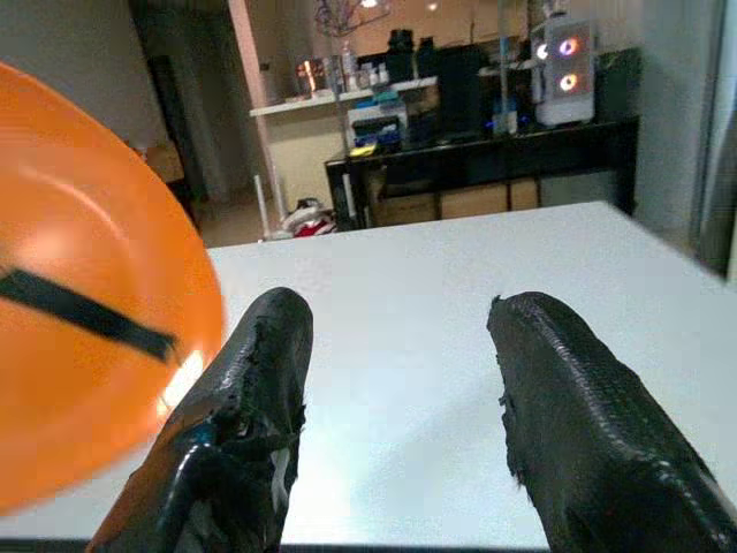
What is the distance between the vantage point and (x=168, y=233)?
28.5cm

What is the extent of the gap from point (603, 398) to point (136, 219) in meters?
0.280

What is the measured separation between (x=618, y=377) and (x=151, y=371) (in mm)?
240

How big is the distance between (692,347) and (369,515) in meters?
0.293

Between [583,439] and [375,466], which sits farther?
[375,466]

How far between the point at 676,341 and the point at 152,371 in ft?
1.299

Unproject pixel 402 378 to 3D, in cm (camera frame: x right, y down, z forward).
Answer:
(3.1, 9.1, 40.2)

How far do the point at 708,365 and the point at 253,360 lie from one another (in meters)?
0.398

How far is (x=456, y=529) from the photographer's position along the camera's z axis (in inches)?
10.02

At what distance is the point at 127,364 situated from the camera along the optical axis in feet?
0.804

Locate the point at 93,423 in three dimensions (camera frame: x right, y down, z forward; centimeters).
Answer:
(-13.0, 7.2, 22.4)

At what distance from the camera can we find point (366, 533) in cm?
26.2

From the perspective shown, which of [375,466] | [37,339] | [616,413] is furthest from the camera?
[375,466]

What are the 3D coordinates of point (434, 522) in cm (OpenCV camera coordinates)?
(3.8, 13.9, 26.1)

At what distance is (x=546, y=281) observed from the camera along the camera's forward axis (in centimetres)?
54.1

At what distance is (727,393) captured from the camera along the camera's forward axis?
1.055 feet

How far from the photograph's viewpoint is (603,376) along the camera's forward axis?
6.6 centimetres

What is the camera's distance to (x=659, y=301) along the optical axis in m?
0.456

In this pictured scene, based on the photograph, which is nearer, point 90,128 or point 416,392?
point 90,128

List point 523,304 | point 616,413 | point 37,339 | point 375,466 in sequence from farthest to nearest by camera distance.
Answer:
point 375,466
point 37,339
point 523,304
point 616,413

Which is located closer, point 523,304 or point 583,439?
point 583,439

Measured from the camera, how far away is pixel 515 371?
86 millimetres
